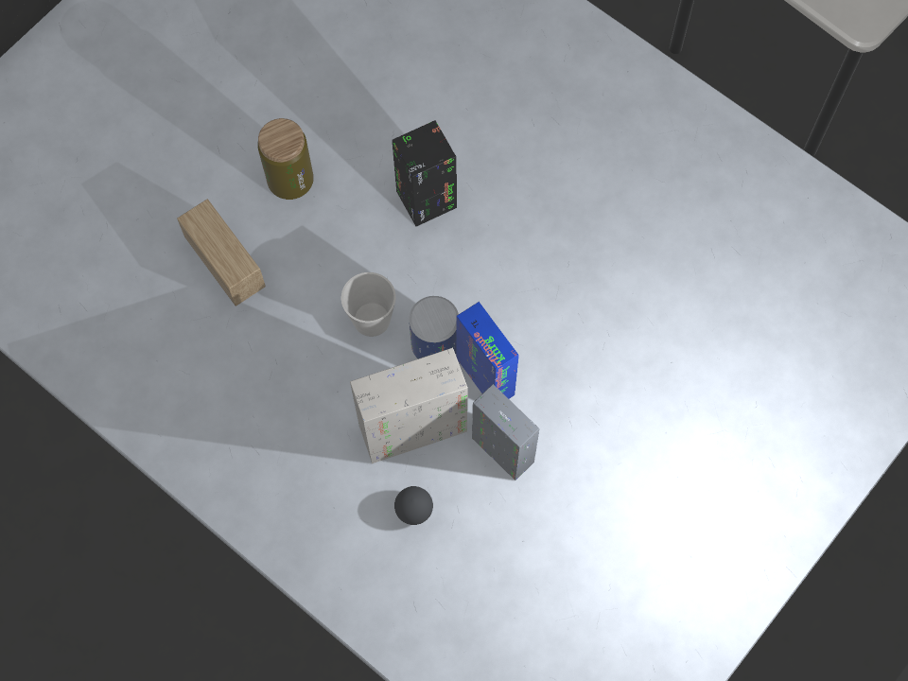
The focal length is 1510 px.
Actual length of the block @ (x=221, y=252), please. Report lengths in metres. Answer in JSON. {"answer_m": 0.16}
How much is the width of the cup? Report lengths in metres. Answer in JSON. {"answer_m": 0.08}
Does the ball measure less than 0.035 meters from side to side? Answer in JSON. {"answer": false}
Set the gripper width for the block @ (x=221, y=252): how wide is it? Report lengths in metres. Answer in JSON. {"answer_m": 0.06}
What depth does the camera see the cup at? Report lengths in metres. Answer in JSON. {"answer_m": 2.34}
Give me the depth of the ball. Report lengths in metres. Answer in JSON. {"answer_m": 2.17}
